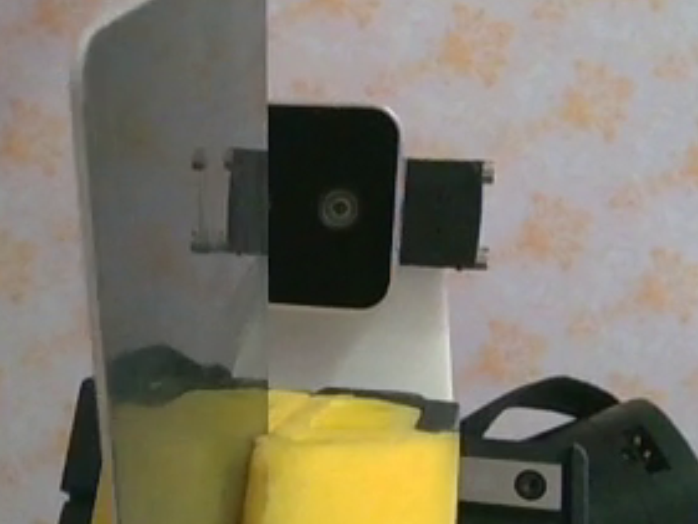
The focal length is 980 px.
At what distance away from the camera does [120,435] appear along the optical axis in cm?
7.2

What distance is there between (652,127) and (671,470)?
48.4 centimetres

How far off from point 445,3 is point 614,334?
26.2 centimetres

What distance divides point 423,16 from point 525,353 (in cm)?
24.9

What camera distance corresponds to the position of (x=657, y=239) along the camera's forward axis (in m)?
0.709

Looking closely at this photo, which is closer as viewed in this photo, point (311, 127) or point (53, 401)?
point (311, 127)

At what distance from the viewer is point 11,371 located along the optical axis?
69.2cm

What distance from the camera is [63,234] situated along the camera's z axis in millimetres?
683

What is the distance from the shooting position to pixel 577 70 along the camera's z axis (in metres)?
0.690

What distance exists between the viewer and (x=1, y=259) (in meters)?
0.681

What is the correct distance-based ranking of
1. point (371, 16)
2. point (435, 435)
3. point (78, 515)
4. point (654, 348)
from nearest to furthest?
point (435, 435) < point (78, 515) < point (371, 16) < point (654, 348)

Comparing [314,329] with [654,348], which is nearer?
[314,329]

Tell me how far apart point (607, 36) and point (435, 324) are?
0.536 meters

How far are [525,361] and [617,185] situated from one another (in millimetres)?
140

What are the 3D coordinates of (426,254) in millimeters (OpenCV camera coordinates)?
(15, -2, 202)

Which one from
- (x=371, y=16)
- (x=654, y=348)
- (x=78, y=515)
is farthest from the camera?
(x=654, y=348)

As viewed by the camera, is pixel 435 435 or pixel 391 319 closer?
pixel 435 435

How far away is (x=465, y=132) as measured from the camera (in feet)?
2.262

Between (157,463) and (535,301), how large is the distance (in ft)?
2.116

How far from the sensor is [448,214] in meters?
0.202

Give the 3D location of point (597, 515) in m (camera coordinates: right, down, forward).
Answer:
(0.061, 0.063, 0.248)

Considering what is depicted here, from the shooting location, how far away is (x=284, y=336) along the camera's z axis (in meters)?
0.201

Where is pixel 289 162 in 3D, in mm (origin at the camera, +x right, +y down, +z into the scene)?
(-12, -20, 198)
